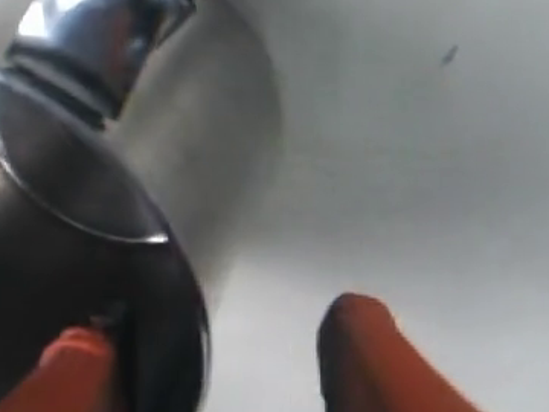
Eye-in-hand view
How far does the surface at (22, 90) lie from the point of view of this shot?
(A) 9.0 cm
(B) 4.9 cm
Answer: A
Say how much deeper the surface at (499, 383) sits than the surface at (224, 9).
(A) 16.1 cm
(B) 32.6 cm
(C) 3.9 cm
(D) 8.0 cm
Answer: C
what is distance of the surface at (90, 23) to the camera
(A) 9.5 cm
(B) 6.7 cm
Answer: A
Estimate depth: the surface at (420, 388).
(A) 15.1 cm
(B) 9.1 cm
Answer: B
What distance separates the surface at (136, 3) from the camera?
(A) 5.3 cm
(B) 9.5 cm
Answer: B
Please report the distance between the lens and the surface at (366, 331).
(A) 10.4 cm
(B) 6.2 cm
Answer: A
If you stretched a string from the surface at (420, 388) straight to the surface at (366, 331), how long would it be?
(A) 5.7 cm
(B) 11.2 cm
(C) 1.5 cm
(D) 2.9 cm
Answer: C
